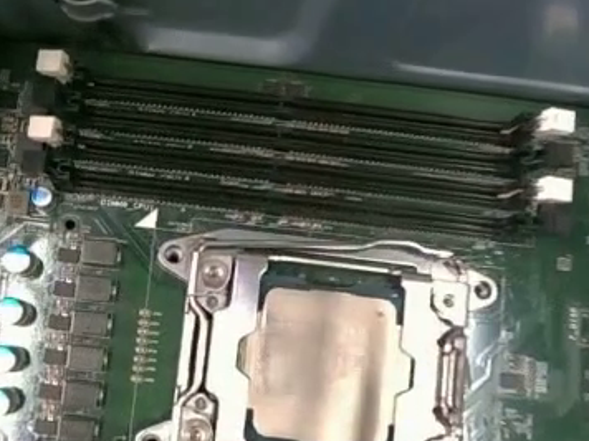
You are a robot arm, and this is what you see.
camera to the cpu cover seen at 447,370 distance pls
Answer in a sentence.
It's 195 mm away.

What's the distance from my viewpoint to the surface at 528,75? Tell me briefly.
Estimated at 212 mm.

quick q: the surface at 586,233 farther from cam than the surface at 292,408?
yes

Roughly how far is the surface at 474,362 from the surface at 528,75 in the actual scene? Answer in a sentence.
My estimate is 88 mm.

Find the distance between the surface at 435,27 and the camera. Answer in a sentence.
Its depth is about 188 mm.

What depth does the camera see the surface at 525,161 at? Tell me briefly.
Maybe 208 mm.

